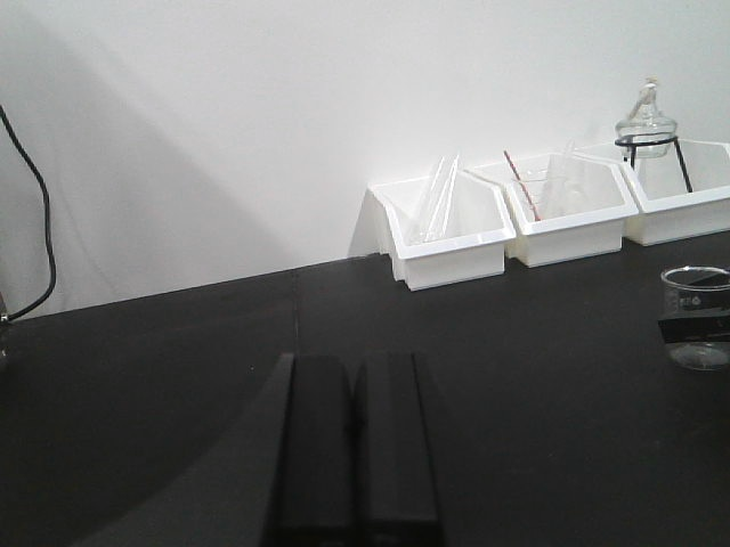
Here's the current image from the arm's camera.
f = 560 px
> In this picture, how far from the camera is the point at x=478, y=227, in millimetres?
805 millimetres
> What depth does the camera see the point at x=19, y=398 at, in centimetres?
63.4 centimetres
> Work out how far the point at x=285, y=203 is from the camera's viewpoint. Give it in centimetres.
91.2 centimetres
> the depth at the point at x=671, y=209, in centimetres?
73.2 centimetres
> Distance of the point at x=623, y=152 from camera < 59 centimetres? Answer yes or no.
no
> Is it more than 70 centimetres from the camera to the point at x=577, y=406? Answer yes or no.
no
